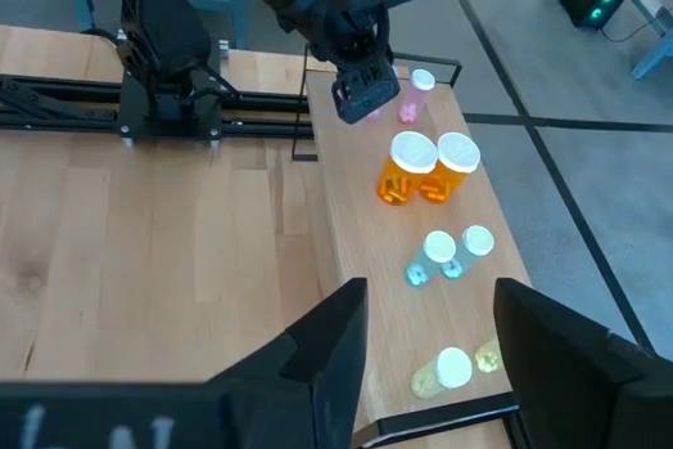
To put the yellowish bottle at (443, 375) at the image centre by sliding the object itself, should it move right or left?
left

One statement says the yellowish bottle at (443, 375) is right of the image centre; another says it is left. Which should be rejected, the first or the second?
the second

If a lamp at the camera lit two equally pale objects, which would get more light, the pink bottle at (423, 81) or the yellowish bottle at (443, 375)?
the yellowish bottle

